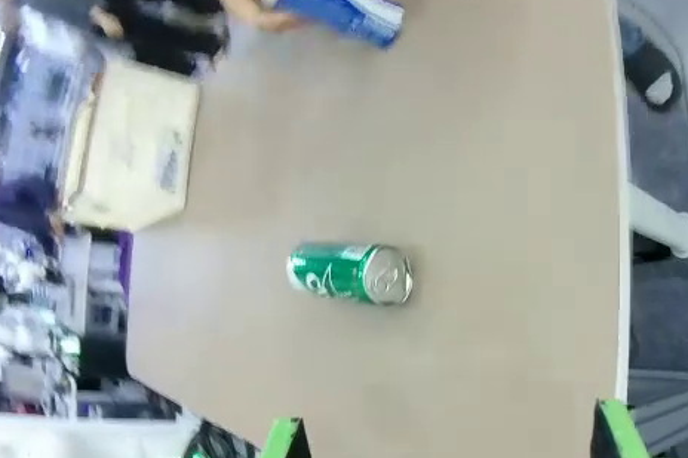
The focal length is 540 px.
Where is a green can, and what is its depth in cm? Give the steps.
Pixel: (350, 274)
Opposite edges: (349, 299), (351, 244)
Apparent span = √((351 − 349)² + (299 − 244)²) = 55 px
True span ≈ 4.4 cm
Distance = focal length × true span / apparent span = 540 × 4.4 / 55 = 43.2 cm
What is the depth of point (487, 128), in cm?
38.2
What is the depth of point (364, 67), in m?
0.517
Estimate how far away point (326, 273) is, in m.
0.440
